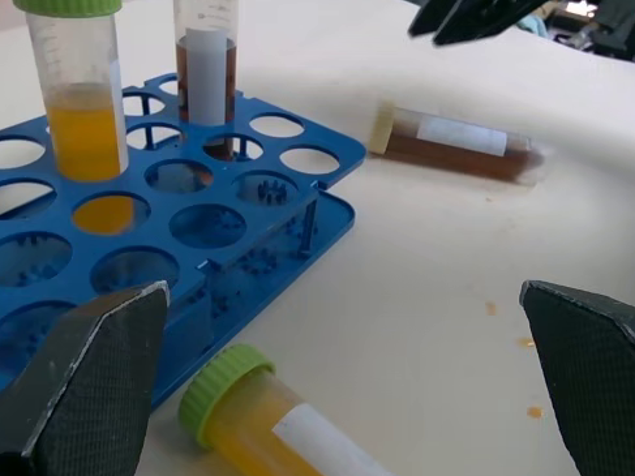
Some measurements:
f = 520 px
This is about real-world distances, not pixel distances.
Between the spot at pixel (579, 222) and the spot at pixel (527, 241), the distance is 2 in.
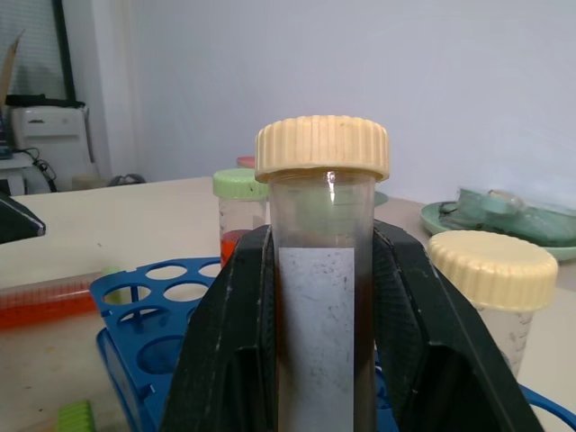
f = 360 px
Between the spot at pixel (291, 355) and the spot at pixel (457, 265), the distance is 2 in.
